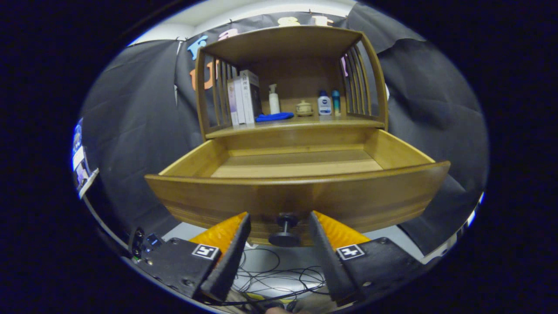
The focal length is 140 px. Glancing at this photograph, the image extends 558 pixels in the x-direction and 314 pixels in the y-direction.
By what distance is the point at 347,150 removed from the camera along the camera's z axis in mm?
441

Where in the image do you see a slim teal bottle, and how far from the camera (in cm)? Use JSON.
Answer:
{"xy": [336, 102], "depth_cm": 59.4}

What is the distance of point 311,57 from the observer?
19.59 inches

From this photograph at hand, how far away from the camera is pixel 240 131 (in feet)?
1.264

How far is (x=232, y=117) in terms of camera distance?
557 millimetres

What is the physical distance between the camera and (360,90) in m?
0.404

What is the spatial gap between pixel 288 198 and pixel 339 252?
91mm

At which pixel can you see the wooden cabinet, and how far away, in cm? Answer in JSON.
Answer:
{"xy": [290, 87], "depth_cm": 60.8}

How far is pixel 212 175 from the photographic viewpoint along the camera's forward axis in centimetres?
38.3

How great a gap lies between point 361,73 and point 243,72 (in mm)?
469

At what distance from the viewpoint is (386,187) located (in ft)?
0.433

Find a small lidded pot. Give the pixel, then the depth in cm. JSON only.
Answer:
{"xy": [304, 108], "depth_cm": 58.3}

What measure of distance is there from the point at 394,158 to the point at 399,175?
16.9 cm

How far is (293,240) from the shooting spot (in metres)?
0.125

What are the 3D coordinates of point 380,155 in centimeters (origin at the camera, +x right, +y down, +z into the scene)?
(26.4, -0.9, 31.4)

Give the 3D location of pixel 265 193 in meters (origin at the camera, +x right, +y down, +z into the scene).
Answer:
(-0.019, 0.044, 0.149)

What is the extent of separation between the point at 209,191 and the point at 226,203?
2.9 cm

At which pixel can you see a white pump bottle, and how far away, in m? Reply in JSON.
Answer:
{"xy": [273, 99], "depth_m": 0.601}

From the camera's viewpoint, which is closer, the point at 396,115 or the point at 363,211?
the point at 363,211

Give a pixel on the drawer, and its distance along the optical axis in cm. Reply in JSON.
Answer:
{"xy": [301, 196], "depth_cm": 14.6}

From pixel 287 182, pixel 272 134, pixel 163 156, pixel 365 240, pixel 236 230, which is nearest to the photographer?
pixel 365 240

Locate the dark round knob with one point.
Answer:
(286, 226)

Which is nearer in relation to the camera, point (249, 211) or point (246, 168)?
point (249, 211)
